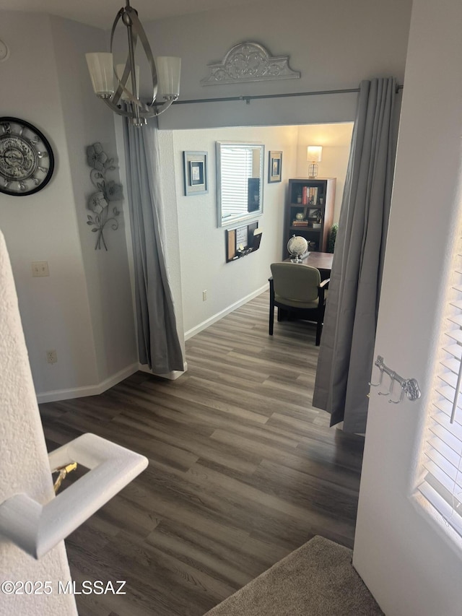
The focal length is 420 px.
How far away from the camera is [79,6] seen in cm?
255

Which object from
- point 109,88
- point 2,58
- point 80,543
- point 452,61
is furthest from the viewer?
point 2,58

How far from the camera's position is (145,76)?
10.0ft

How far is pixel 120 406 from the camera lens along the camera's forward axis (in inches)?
133

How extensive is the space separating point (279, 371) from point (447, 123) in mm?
2916

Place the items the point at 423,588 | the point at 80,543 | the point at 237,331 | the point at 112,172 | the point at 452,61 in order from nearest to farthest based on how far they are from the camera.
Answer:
the point at 452,61, the point at 423,588, the point at 80,543, the point at 112,172, the point at 237,331

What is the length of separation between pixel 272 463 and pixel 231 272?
291 cm

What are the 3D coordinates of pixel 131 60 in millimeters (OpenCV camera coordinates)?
(-413, -1031, 1759)

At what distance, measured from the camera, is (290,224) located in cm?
649

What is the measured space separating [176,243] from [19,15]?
183 centimetres

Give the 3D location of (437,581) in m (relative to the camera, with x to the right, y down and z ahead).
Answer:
(0.70, 0.93, 1.44)

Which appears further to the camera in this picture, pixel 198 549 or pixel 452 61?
pixel 198 549

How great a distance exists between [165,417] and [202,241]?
82.5 inches

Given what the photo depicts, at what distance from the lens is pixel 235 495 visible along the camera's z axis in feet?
8.23

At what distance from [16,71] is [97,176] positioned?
793mm

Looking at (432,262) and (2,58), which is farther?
(2,58)

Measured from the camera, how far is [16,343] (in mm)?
575

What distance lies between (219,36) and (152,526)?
117 inches

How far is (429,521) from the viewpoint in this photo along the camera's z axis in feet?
4.76

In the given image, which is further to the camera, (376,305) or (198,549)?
(376,305)

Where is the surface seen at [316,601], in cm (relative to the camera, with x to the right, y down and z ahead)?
(38, 131, 189)

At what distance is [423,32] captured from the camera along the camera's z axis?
1322mm

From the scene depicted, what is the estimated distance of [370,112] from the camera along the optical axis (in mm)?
2301
